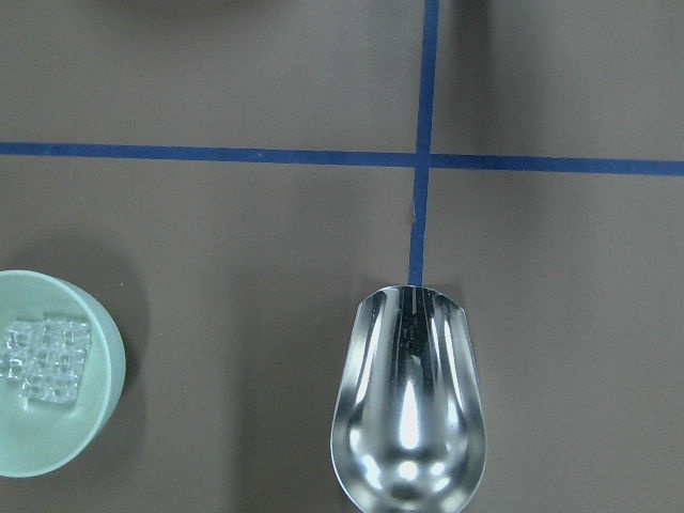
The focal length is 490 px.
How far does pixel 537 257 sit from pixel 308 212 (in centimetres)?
16.4

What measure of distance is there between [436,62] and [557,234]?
0.148 metres

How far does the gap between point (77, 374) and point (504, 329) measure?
12.36 inches

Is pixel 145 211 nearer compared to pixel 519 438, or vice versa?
pixel 519 438

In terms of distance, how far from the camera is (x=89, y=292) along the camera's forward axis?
1.248 feet

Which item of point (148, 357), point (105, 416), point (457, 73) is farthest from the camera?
point (148, 357)

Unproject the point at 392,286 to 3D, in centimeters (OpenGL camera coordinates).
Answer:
(3.5, -2.2, -34.6)

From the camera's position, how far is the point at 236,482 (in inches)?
14.27

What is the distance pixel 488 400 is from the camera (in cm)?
34.6

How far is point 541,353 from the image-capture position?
34.1 centimetres

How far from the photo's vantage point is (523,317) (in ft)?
1.124

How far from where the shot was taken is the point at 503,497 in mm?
341

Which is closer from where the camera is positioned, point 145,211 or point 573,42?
point 573,42

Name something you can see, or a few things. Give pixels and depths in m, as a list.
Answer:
- metal scoop (408, 406): 0.321 m

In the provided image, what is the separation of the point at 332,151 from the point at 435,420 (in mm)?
199

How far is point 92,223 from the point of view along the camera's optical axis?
14.99 inches

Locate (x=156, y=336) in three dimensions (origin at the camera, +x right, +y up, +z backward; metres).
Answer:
(-0.141, -0.061, -0.373)

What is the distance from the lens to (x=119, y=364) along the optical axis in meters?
0.347
